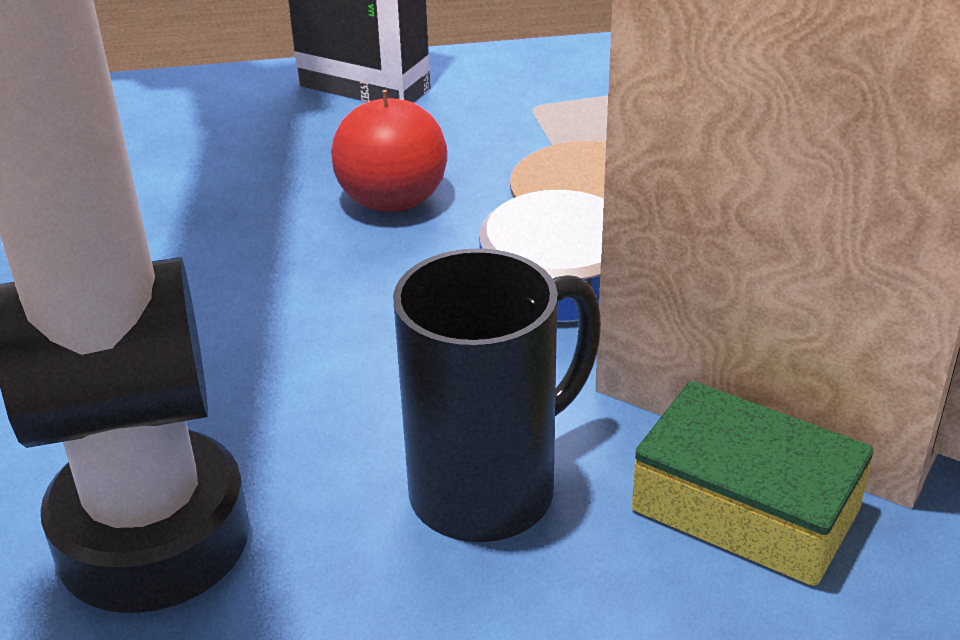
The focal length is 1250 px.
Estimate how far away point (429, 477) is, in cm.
52.1
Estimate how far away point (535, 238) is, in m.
0.657
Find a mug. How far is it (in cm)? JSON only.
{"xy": [485, 387], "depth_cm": 48.2}
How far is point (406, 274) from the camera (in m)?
0.507
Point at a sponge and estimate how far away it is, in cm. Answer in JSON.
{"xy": [751, 480], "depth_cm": 50.8}
